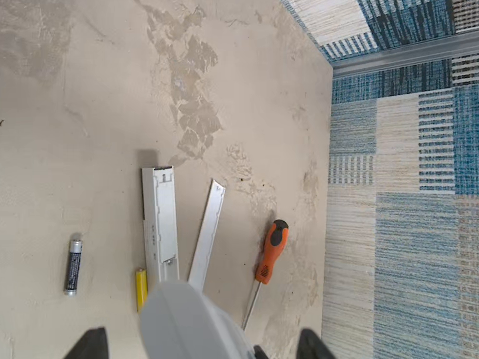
Is the horizontal gap from the dark battery at (x=74, y=242) to the right edge bigger than half the image width? Yes
If the dark battery at (x=74, y=242) were pushed to the right in the image, would it end up nearer the photo's centre? Yes
